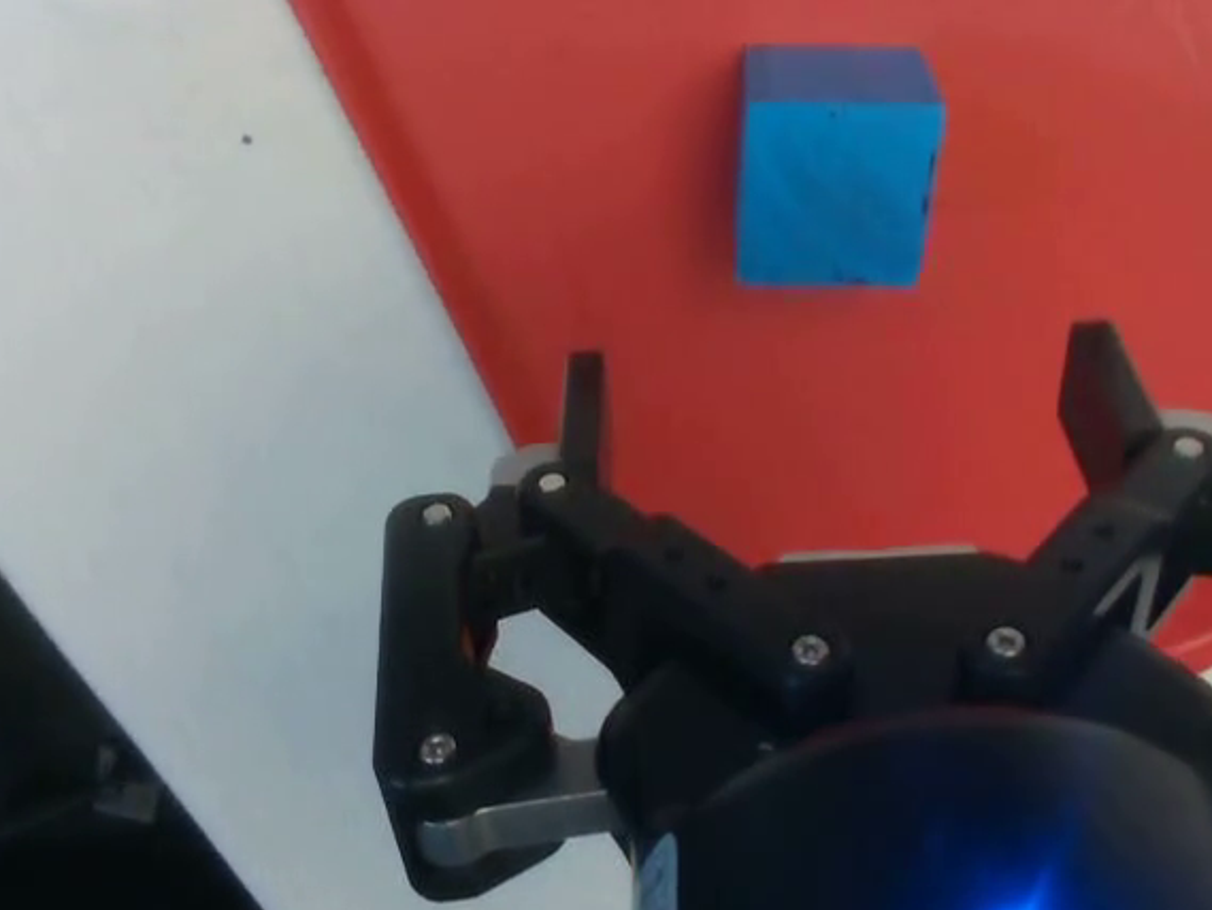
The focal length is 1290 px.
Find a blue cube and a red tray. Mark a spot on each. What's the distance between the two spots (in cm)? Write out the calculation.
Blue cube: pixel (840, 163), depth ~ 32.4 cm
Red tray: pixel (1159, 237), depth ~ 39.1 cm
Difference across the image ~ 10.5 cm
Depth difference = 39.1 - 32.4 = 6.7 cm
Straight-line distance = sqrt(difference across the image**2 + depth difference**2) = sqrt(10.5**2 + 6.7**2) = 12.5 cm
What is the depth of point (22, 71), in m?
0.370
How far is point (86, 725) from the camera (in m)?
1.392
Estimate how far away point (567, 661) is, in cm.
50.2
